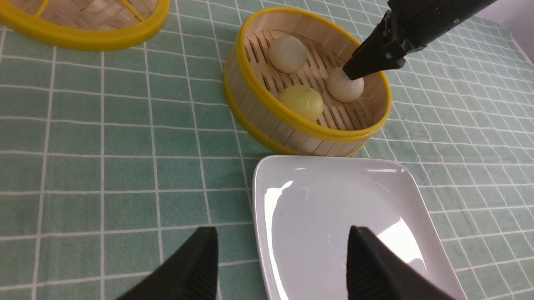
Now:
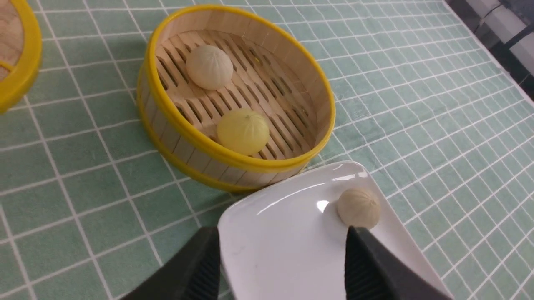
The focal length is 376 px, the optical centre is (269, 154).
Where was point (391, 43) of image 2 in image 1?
[470, 92]
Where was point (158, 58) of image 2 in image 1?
[249, 41]
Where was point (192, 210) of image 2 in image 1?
[240, 154]
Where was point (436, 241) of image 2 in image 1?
[473, 269]
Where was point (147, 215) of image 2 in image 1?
[204, 145]
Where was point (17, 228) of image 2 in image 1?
[108, 119]
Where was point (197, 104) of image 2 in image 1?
[269, 79]
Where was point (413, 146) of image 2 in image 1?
[470, 180]
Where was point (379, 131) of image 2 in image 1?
[436, 156]
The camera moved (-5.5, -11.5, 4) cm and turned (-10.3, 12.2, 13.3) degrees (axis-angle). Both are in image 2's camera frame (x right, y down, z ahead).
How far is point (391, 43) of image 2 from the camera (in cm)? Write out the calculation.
Match in image 1: (470, 92)
Lens distortion: small
Without the rotation = (470, 92) rotated by (10.3, -12.2, -13.3) degrees = (359, -7)
Shift in y = -7 - 43 = -50 px
Pixels from centre = -7 - 154 = -161 px
Depth = (focal length * move down - pixels from centre * move ahead) / shift = (376 * (-11.5) - (-161) * 4) / (-50) = (-4324 - (-644)) / (-50) = -3680 / (-50) = 73.6 cm
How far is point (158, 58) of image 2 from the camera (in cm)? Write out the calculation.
Match in image 1: (249, 41)
Lens distortion: small
Without the rotation = (249, 41) rotated by (10.3, -12.2, -13.3) degrees = (125, -26)
Shift in y = -26 - 58 = -84 px
Pixels from centre = -26 - 154 = -180 px
Depth = (focal length * move down - pixels from centre * move ahead) / shift = (376 * (-11.5) - (-180) * 4) / (-84) = (-4324 - (-720)) / (-84) = -3604 / (-84) = 42.9 cm
